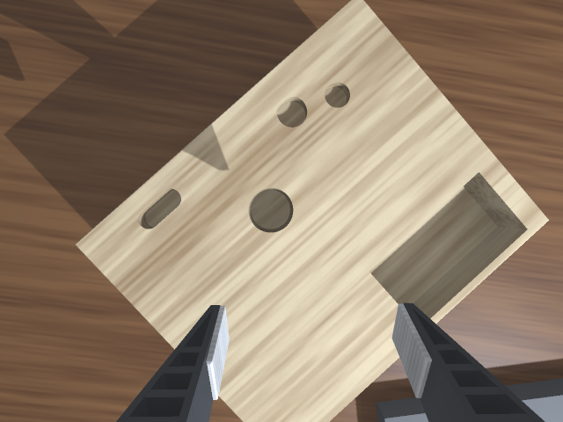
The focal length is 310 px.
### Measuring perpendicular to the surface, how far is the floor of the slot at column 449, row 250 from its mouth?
approx. 1 inch

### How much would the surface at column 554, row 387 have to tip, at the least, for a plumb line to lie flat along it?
approx. 0°

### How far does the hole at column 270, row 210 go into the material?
approx. 1 inch

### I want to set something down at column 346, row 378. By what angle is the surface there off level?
approx. 0°

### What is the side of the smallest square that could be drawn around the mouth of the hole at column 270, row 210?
approx. 1 inch

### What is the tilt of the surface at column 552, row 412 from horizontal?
approx. 0°

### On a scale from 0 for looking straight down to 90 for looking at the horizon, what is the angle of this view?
approx. 3°

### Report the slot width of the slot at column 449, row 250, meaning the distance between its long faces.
approx. 2 inches

